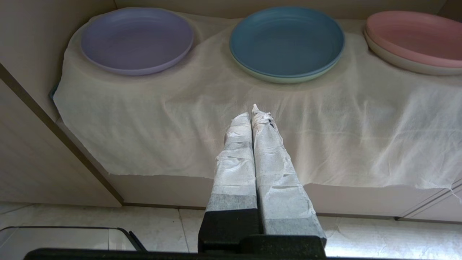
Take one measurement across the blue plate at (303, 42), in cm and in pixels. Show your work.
True size ~ 19.0 cm
Edges: (230, 42), (344, 42)
Size in the image = 344 - 230 = 114 px
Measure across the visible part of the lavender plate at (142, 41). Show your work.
True size ~ 19.3 cm
Edges: (81, 41), (192, 41)
Size in the image = 192 - 81 = 111 px
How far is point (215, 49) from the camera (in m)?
0.425
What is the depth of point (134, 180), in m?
0.552
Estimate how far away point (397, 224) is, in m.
0.690
